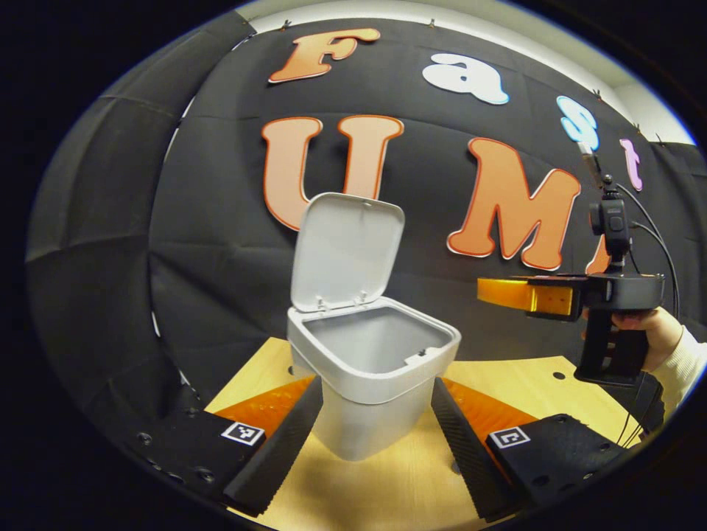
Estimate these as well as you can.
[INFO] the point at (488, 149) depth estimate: 45 cm.
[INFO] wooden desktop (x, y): (539, 380)
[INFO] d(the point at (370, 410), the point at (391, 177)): 53 cm.
